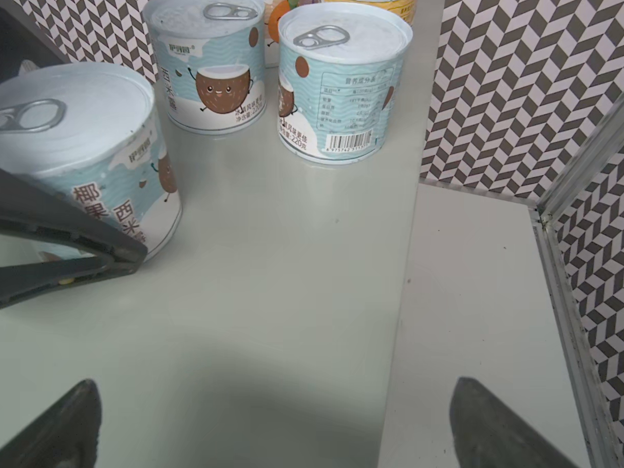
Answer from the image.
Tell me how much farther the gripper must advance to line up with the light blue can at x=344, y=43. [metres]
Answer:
0.137
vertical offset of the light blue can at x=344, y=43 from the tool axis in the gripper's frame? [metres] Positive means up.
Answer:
0.079
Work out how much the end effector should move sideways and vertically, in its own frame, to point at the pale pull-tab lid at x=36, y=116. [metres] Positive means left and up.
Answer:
[0.090, 0.057]
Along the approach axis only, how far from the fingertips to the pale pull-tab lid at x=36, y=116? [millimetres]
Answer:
76
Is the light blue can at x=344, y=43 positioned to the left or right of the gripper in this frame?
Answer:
right
